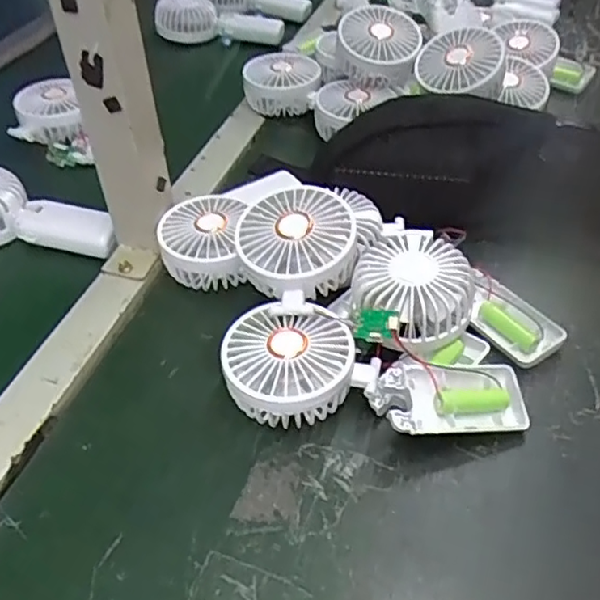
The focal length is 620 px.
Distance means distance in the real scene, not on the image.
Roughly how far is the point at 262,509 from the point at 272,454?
0.038m

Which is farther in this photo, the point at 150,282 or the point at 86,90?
the point at 150,282

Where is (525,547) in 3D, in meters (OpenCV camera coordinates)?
(0.129, 0.142, 0.356)

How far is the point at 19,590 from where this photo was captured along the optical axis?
344 millimetres

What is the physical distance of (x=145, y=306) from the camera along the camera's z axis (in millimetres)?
513

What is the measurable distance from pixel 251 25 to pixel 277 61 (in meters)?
0.228

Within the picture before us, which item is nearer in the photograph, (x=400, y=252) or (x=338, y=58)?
(x=400, y=252)

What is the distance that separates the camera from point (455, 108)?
55.1 cm

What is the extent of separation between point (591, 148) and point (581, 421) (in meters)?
0.240

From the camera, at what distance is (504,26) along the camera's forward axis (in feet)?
2.397

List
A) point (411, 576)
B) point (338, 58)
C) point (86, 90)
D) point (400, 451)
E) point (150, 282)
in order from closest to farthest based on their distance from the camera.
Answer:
point (411, 576), point (400, 451), point (86, 90), point (150, 282), point (338, 58)

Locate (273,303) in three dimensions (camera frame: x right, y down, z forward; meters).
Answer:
(-0.018, 0.003, 0.434)

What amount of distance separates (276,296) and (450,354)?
13.1 centimetres

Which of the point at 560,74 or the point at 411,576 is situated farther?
the point at 560,74

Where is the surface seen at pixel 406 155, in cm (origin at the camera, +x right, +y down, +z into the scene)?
(8.9, -12.1, 52.1)

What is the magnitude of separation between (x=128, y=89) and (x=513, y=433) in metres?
0.351

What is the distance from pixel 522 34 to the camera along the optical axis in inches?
27.78

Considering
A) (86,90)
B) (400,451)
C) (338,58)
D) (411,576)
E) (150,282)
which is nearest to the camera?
(411,576)

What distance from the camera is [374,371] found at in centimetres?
41.5

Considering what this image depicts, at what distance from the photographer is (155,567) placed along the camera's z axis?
352 mm

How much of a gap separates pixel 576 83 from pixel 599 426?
48.6cm

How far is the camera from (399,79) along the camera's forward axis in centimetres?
64.6

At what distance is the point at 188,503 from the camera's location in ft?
1.239
